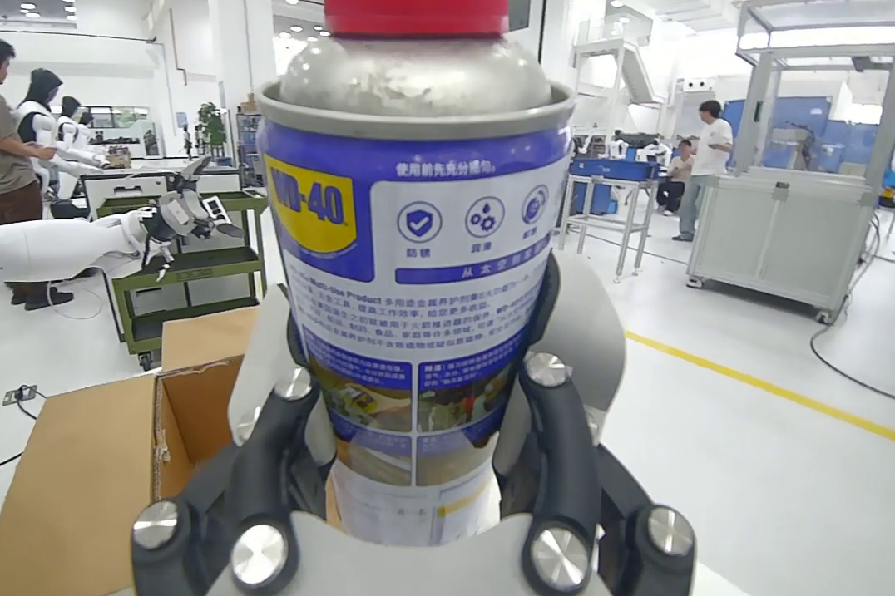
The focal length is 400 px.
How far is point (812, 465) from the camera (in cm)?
132.5
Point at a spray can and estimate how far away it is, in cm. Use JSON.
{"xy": [416, 143], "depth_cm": 6.0}
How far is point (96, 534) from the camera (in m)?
0.31
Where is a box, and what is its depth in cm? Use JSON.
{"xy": [112, 447], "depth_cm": 39.9}
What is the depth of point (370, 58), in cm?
6.3
